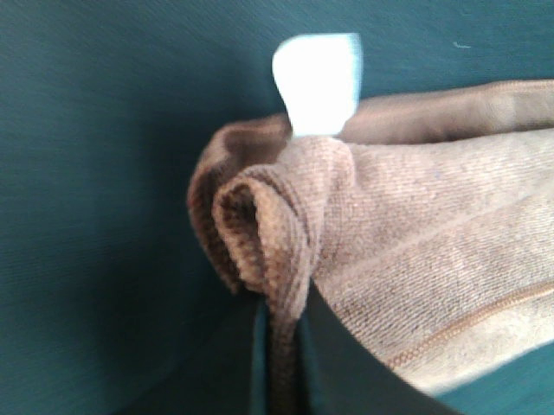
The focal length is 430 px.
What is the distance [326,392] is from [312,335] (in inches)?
0.75

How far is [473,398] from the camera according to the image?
21.4cm

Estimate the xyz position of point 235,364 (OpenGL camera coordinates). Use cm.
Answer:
(-0.7, -3.0, -7.3)

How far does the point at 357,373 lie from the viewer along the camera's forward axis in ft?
0.23

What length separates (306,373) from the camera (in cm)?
7.2

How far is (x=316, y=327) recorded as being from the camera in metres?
0.09

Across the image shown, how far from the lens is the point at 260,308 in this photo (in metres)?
0.09

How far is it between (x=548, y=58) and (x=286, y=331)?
0.20 m

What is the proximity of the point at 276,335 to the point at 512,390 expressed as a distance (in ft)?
0.61

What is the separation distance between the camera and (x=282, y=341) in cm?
9.4

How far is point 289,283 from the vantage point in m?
0.10

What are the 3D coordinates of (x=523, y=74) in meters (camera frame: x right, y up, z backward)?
(0.119, 0.055, -0.207)

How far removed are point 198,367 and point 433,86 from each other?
0.17 m

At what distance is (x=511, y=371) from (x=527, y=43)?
0.16m

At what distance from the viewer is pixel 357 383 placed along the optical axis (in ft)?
0.22

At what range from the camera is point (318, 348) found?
3.07 inches

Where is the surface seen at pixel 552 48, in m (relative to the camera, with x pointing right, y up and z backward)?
(0.136, 0.069, -0.211)
